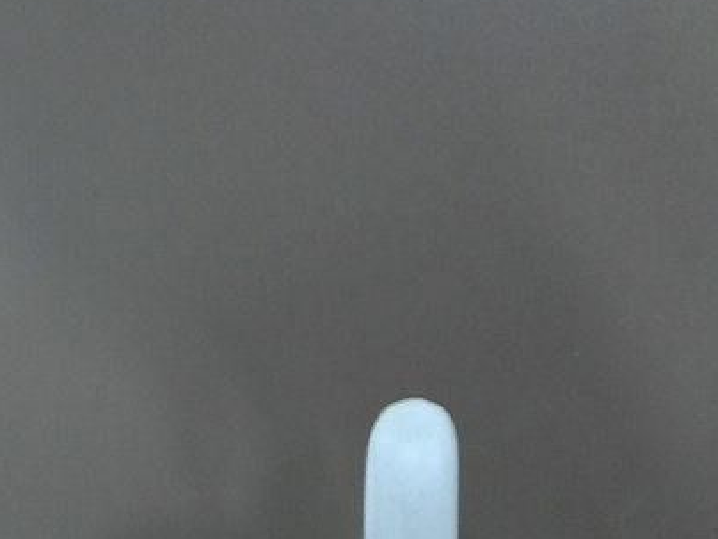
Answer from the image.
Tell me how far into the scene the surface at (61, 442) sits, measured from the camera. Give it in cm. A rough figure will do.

30

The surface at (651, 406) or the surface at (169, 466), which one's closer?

surface at (651, 406)

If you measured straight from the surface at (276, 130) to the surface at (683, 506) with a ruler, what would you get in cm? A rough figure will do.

17

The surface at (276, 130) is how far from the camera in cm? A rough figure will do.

28

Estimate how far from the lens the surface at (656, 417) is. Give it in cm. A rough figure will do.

25

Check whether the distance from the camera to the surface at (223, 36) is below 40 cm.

yep

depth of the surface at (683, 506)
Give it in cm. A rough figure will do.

25

